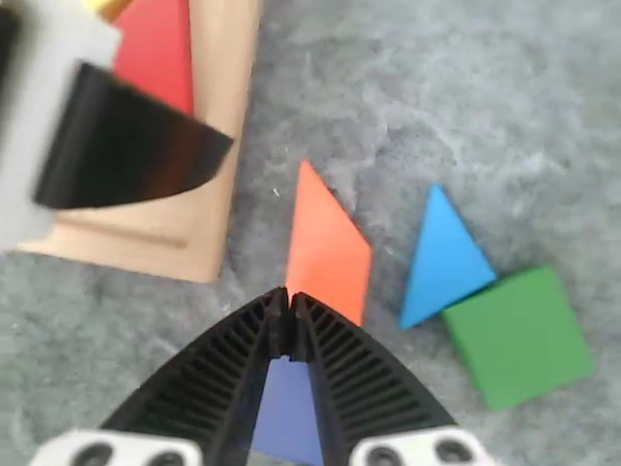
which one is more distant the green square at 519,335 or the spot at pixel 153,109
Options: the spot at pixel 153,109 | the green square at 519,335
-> the green square at 519,335
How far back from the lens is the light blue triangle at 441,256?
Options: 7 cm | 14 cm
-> 14 cm
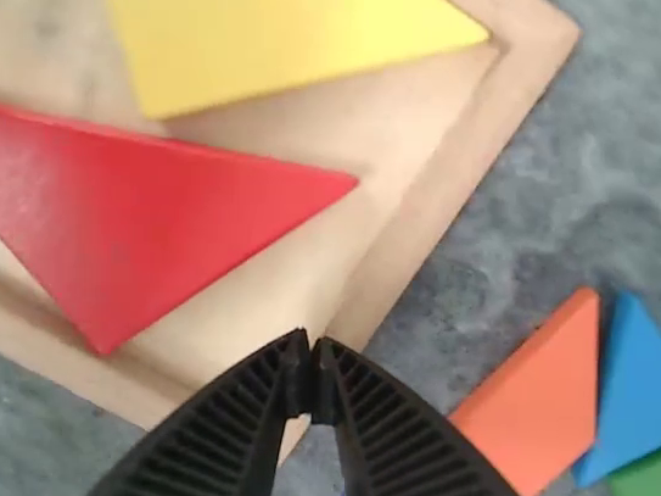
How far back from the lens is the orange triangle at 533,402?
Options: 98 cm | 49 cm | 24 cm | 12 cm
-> 12 cm
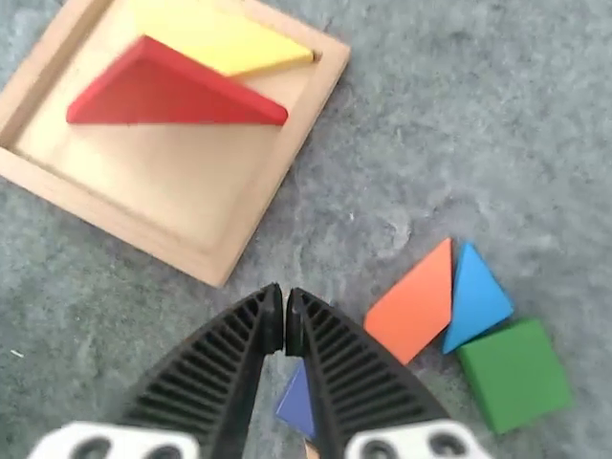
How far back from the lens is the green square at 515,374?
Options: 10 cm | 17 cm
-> 17 cm
